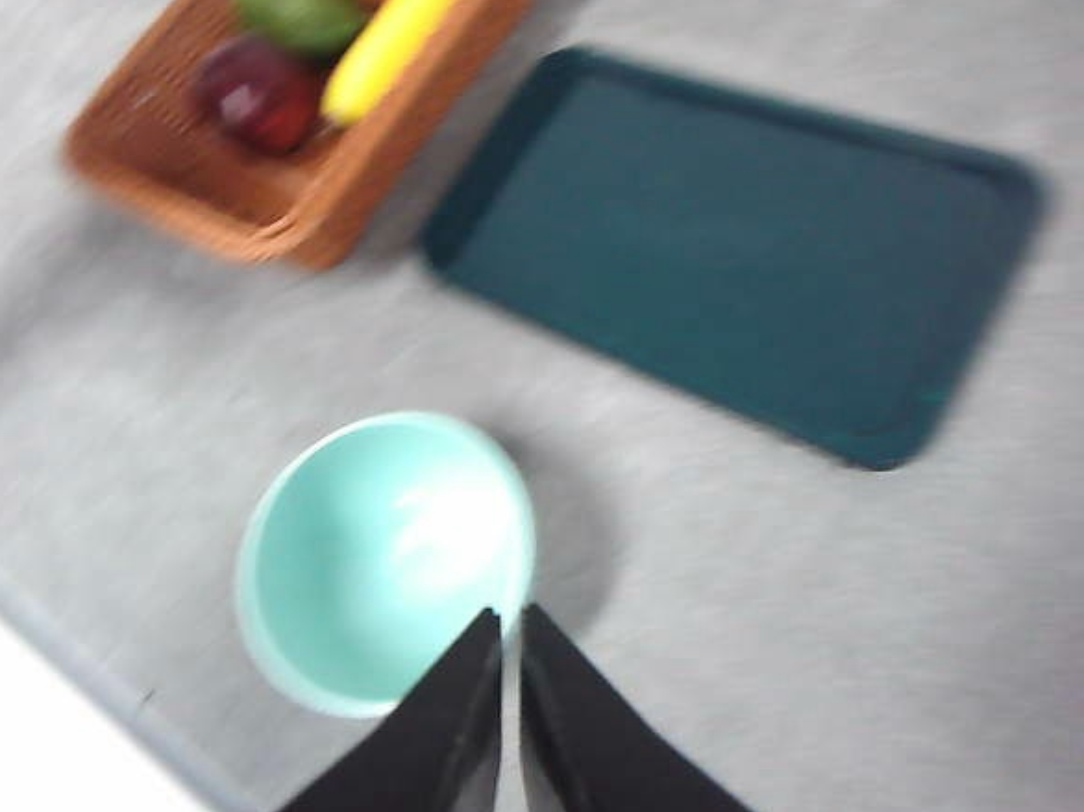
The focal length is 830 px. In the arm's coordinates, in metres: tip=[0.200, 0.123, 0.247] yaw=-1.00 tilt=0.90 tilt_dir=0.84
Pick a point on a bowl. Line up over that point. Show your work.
Bowl: at (394, 529)
Spot straight below the gripper: (692, 781)
Offset right in the image ~ -0.125 m
Offset up in the image ~ 0.111 m
Image right, in the arm's axes = (cos(yaw), sin(yaw)) = (cos(-1.00), sin(-1.00)) = (0.540, -0.841)
Image up, in the arm's axes = (-sin(yaw), cos(yaw)) = (0.841, 0.540)
Move = offset right * image right + offset up * image up = -0.125 * (0.540, -0.841) + 0.111 * (0.841, 0.540) = (0.026, 0.165) m
Target = tip + move = (0.200, 0.123) + (0.026, 0.165) = (0.226, 0.288) m
Distance to move = sqrt(0.026**2 + 0.165**2) = 0.167 m
Lined up already (within 0.02 m)? 0.167 >= 0.02, so no
